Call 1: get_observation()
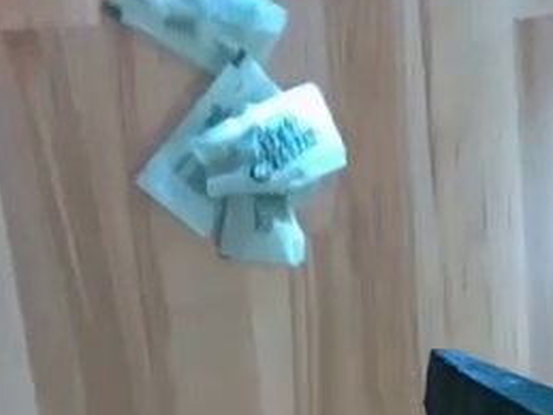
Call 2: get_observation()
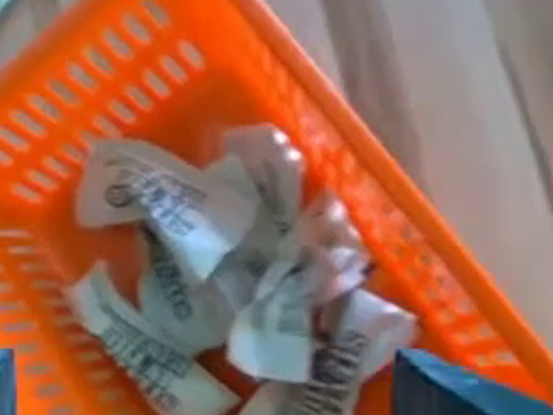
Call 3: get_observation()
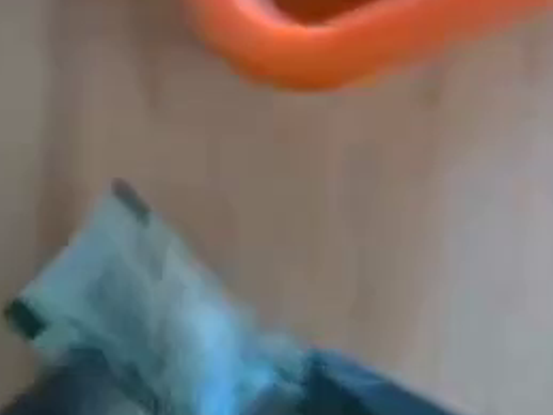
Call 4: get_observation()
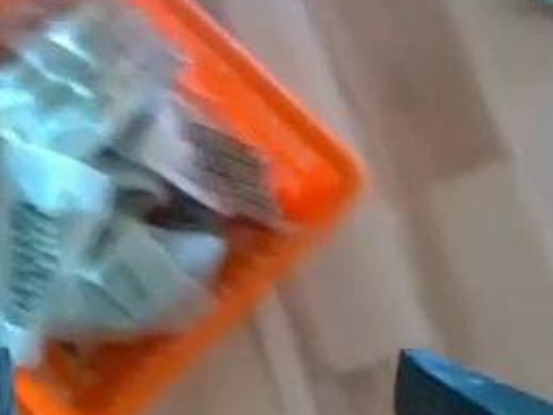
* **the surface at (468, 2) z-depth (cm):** 25.9
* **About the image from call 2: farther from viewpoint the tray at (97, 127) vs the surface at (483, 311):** tray at (97, 127)
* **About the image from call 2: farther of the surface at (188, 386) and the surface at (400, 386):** surface at (188, 386)
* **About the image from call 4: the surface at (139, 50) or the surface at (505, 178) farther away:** surface at (505, 178)
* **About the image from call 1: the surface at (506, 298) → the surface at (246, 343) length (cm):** 12.8
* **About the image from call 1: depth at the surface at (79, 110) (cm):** 23.9
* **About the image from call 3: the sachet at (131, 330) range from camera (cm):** 8.9
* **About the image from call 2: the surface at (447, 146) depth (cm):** 21.6
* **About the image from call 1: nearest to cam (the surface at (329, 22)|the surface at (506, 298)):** surface at (329, 22)
